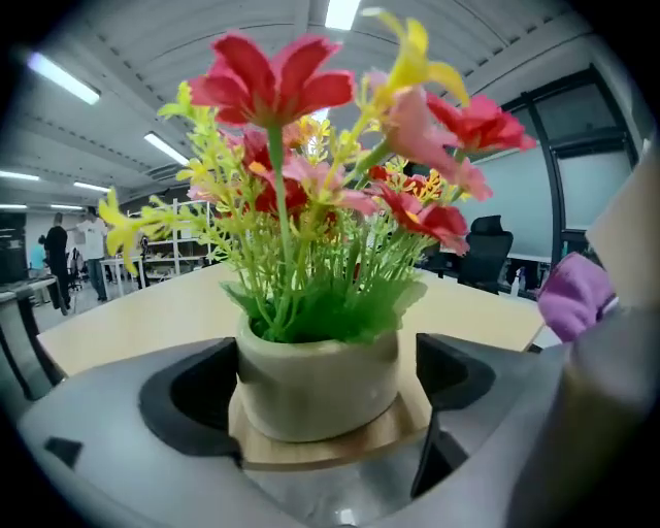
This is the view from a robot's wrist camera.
depth of point (468, 254) (metres)	1.32
